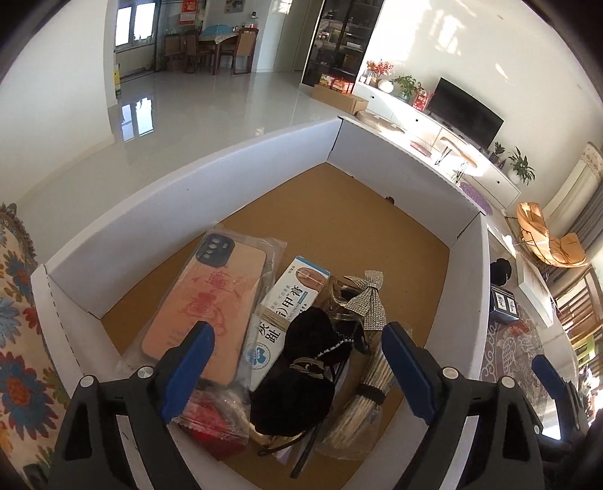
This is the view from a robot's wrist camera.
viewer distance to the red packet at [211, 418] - 11.3 centimetres
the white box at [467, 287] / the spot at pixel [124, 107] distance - 328.6 centimetres
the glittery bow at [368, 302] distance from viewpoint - 19.5 centimetres
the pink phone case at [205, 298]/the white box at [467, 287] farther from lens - The white box
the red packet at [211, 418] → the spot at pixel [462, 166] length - 294.4 centimetres
